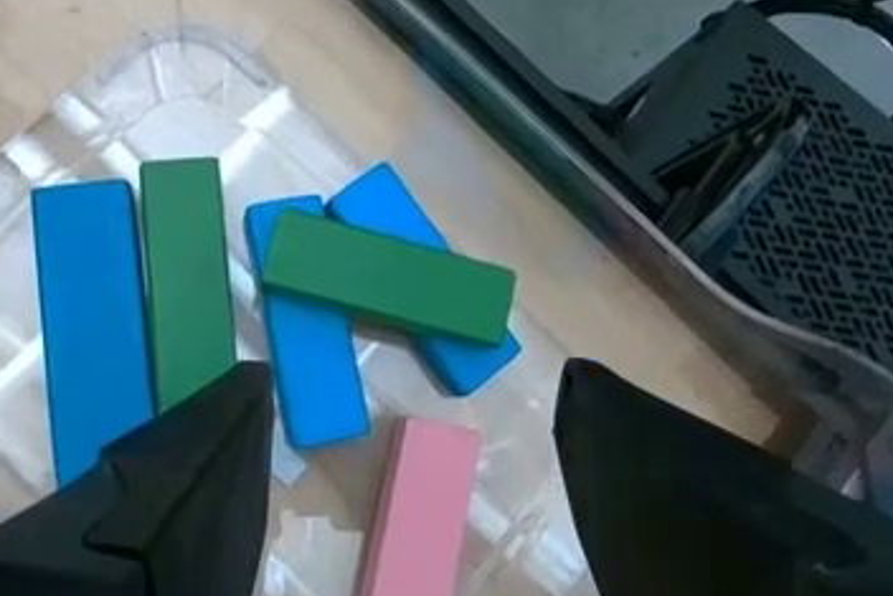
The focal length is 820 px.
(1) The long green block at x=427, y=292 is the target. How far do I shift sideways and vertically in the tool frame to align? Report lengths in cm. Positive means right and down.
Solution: (1.1, 4.1)
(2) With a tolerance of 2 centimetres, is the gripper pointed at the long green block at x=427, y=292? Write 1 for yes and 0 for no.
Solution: 0
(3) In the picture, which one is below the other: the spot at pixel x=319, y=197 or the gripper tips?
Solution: the gripper tips
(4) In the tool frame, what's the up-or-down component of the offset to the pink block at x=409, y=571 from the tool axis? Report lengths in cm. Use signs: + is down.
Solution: 11.8
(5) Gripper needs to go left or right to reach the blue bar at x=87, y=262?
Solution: left
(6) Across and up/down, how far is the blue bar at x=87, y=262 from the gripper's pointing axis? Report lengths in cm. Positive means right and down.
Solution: (-8.9, 3.3)
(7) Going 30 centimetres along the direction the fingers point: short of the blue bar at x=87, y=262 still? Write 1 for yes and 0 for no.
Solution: 0
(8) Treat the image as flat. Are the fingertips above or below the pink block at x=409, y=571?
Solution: above
